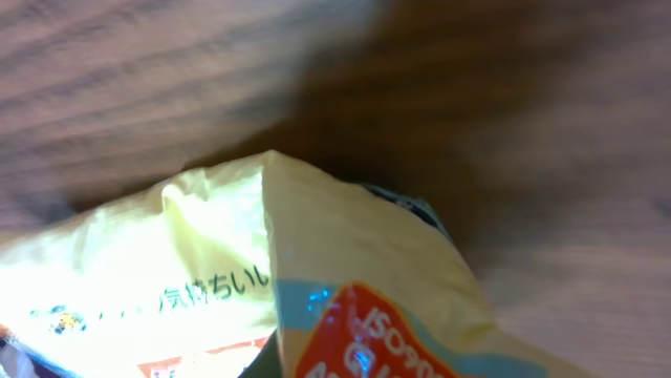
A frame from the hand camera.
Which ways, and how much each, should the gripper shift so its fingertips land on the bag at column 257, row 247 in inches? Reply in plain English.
To land the fingertips on the bag at column 257, row 247, translate the gripper 0.8 in left, 0.7 in up and 0.2 in forward.

